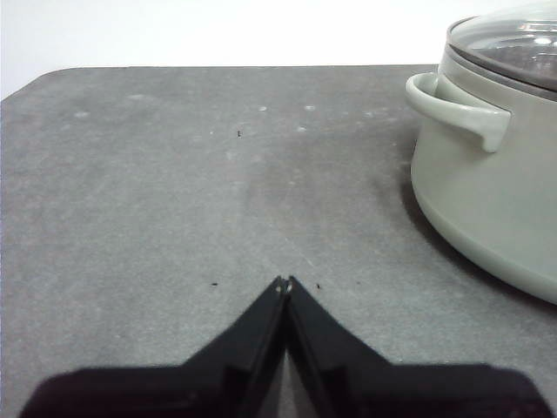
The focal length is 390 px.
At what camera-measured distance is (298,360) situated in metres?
0.099

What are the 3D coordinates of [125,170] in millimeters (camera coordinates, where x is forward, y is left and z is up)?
(407, 163, 40)

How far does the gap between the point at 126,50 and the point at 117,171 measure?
1.297 feet

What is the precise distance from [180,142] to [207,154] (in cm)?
4.7

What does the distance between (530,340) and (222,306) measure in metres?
0.192

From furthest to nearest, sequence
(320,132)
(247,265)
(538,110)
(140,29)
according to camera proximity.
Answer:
(140,29) > (320,132) > (247,265) > (538,110)

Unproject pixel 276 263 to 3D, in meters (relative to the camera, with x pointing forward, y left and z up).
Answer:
(0.296, 0.006, -0.040)

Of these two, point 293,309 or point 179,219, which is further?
point 179,219

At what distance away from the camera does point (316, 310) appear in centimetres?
10.4

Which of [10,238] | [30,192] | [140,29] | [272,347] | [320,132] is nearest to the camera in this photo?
[272,347]

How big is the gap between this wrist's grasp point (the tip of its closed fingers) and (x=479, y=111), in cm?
15.8

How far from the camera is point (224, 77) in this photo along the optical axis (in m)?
0.664

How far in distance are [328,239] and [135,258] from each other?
0.150 metres

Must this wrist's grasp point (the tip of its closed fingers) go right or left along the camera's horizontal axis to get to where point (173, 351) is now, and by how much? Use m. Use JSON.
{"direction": "left", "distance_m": 0.066}

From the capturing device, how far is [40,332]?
0.807 feet

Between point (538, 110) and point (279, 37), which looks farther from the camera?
point (279, 37)

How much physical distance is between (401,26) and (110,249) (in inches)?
24.63

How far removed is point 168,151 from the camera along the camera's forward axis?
1.446ft

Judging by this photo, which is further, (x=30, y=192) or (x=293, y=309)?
(x=30, y=192)

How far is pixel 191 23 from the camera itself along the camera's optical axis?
0.678m

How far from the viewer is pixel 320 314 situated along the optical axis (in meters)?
0.102

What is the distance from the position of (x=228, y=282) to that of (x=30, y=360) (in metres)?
0.124

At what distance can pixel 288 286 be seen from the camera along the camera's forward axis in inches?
4.77

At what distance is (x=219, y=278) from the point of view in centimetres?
28.4

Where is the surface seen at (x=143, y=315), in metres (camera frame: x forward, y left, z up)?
(0.256, 0.091, -0.069)

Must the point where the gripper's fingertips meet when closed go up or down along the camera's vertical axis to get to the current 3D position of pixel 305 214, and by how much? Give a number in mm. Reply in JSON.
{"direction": "up", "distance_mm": 22}

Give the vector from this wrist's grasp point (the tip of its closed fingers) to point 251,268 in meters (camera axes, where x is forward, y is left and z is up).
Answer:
(0.159, 0.025, -0.017)
